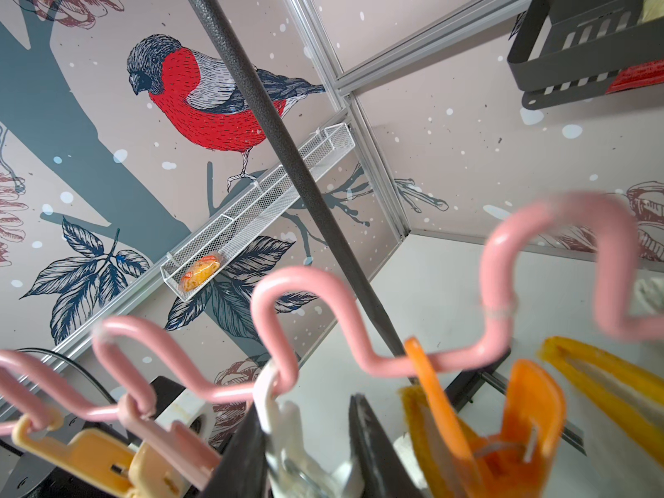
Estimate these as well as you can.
As for the spot at pixel (281, 64) and the spot at pixel (252, 422), the farther away is the spot at pixel (281, 64).
For the spot at pixel (31, 104) versus the spot at pixel (352, 42), closer to the camera is the spot at pixel (31, 104).
Of the spot at pixel (20, 267) and the spot at pixel (518, 146), the one sitting further away is the spot at pixel (518, 146).
The spot at pixel (210, 236) has a depth from the camera of 20.3 inches.
